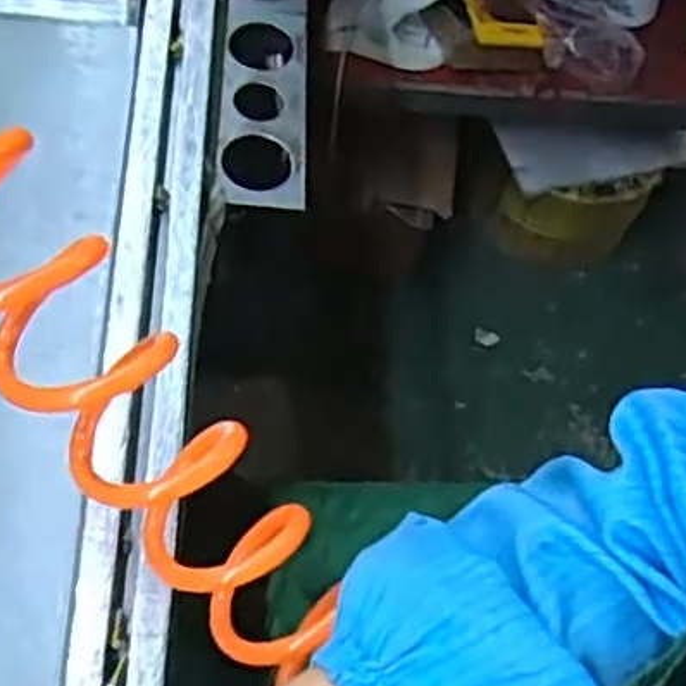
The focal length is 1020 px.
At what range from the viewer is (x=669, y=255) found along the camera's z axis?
141.5 cm

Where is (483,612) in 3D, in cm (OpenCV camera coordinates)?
(4.2, 8.2, 32.0)

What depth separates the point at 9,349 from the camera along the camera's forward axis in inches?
13.06

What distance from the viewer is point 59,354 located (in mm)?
467

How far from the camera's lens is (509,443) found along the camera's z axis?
1268 millimetres

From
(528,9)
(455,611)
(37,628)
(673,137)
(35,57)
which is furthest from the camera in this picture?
(673,137)

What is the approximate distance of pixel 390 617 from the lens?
0.33 metres

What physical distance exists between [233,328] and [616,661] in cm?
83.1

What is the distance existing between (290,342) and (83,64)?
639 millimetres

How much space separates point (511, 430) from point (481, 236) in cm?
24.6

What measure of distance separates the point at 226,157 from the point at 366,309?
66.2cm

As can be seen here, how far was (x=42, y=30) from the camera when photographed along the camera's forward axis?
0.56m

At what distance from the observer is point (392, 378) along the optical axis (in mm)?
1253

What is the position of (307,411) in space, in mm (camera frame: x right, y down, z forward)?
(-42, 77, 1171)

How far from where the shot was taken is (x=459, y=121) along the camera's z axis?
1141 millimetres

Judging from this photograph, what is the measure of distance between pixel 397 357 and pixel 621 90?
0.40 meters

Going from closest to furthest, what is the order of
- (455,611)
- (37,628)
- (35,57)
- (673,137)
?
(455,611) < (37,628) < (35,57) < (673,137)

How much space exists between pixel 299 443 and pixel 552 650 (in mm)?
856

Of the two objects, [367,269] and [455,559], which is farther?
[367,269]

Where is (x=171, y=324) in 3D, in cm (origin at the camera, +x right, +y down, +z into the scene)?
(-8.2, -0.9, 48.1)

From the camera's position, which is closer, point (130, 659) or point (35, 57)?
point (130, 659)

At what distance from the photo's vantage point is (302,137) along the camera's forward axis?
1.919 ft

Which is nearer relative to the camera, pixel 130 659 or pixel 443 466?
pixel 130 659
